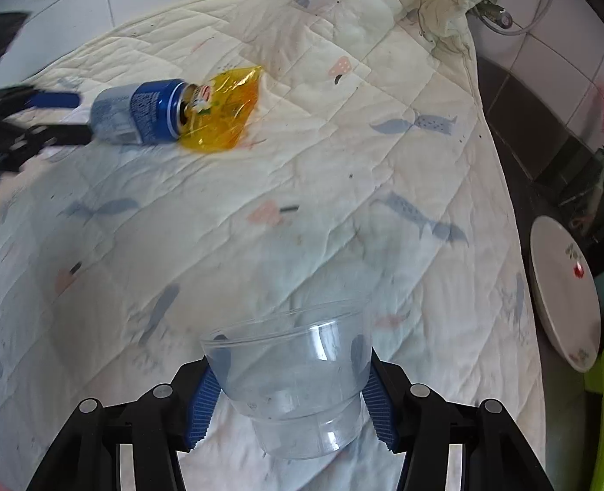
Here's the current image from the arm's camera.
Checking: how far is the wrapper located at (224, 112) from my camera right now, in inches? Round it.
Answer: Roughly 9 in.
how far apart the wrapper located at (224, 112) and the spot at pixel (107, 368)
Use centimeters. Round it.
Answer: Roughly 23 cm.
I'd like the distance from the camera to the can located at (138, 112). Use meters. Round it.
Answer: Roughly 0.19 m.
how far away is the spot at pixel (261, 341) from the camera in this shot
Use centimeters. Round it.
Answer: Roughly 8 cm.
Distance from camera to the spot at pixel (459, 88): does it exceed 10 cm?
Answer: Yes.
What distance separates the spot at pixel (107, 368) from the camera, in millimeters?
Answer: Roughly 126 mm.
